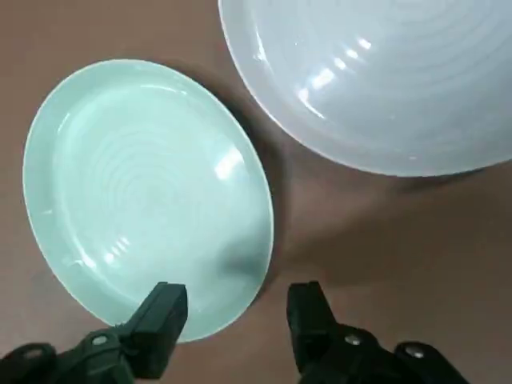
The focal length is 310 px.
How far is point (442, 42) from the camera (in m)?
0.144
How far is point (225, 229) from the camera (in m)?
0.200
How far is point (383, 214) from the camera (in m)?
0.171
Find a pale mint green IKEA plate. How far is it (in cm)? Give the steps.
Pixel: (146, 192)
Edge pixels: (82, 69), (213, 332)
Apparent span = sqrt((213 - 82)**2 + (332 - 69)**2) = 294 px
Physical span ~ 18.4 cm
Depth = focal length * physical span / apparent span = 310 * 18.4 / 294 = 19.4 cm
